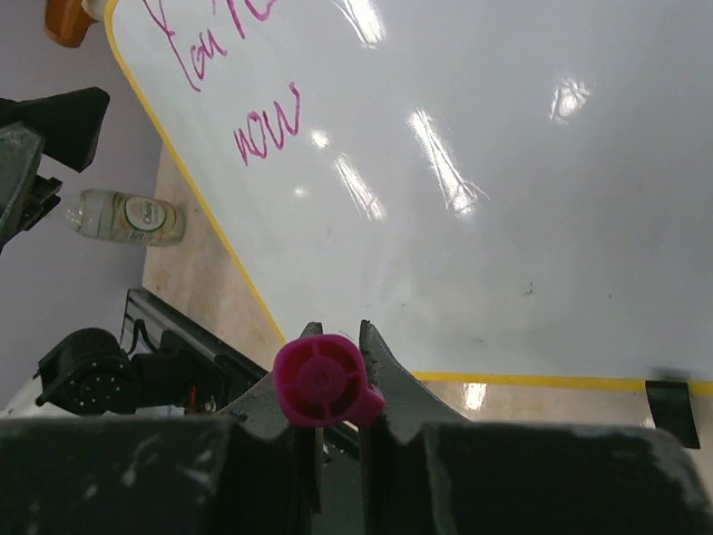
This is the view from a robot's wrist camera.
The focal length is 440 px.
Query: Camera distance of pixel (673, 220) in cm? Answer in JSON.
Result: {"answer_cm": 13.6}
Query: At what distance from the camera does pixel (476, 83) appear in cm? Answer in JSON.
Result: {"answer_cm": 15.2}
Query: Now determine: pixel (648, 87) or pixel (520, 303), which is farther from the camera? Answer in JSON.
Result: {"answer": "pixel (520, 303)"}
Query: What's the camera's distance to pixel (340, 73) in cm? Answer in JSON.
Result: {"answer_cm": 18.5}
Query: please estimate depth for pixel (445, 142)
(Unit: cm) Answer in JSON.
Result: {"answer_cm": 17.1}
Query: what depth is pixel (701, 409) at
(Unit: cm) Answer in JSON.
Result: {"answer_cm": 17.8}
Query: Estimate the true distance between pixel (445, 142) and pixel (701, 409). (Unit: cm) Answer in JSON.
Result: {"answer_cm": 15.2}
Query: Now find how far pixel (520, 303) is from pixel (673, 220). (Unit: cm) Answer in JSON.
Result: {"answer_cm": 6.7}
